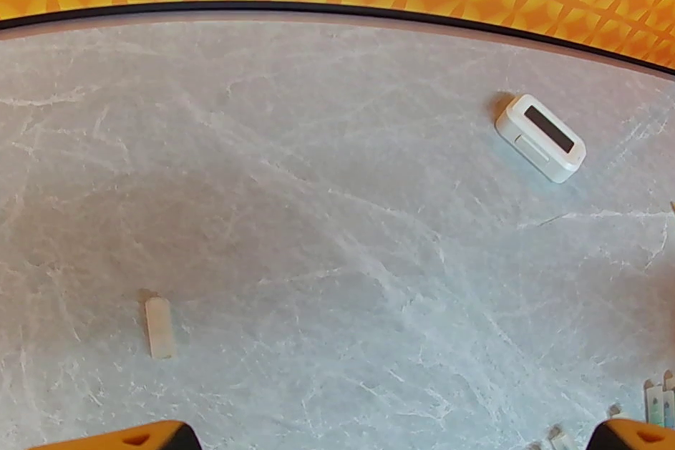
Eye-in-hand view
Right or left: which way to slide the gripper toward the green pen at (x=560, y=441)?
I'd say right.
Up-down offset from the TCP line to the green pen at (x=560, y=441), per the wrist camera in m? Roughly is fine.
Looks like 0.21m down.
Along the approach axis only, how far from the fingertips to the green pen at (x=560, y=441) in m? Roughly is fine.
Looks like 0.13m.
